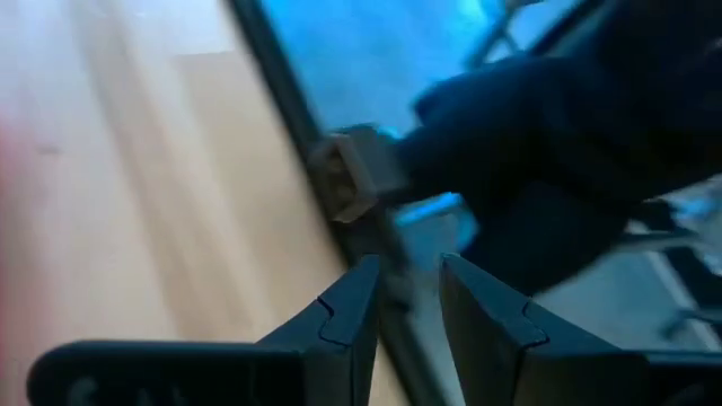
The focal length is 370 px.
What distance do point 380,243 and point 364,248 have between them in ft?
0.03

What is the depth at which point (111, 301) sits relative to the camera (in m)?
0.17

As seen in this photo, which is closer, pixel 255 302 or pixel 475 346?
pixel 475 346

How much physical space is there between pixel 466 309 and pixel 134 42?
0.25 metres

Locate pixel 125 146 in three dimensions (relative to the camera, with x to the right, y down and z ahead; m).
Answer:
(-0.131, -0.034, 0.199)

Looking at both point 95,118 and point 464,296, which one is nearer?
point 464,296

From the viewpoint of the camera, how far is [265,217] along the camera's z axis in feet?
0.70

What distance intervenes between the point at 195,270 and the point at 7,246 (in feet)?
0.26

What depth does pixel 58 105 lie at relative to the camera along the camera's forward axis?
0.635 ft

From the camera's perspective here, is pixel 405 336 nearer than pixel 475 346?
No

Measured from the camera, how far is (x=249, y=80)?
0.24 m

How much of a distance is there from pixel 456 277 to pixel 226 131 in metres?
0.18

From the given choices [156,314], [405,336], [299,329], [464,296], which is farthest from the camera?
[405,336]

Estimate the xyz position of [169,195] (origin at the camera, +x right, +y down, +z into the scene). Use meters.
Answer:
(-0.105, -0.006, 0.197)

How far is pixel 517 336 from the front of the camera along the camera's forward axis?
6.2 centimetres

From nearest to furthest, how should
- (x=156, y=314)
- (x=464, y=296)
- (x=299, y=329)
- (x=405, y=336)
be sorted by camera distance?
1. (x=299, y=329)
2. (x=464, y=296)
3. (x=156, y=314)
4. (x=405, y=336)

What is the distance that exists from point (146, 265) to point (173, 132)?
7.9 cm

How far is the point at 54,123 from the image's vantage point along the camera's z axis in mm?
190

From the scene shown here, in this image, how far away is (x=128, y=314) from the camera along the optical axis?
6.69 inches

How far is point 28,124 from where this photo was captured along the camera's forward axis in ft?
0.61

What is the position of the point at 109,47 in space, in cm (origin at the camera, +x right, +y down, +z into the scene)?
(-15.2, -9.5, 21.6)

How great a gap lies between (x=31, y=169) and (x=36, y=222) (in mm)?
28

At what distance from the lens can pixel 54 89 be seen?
196mm
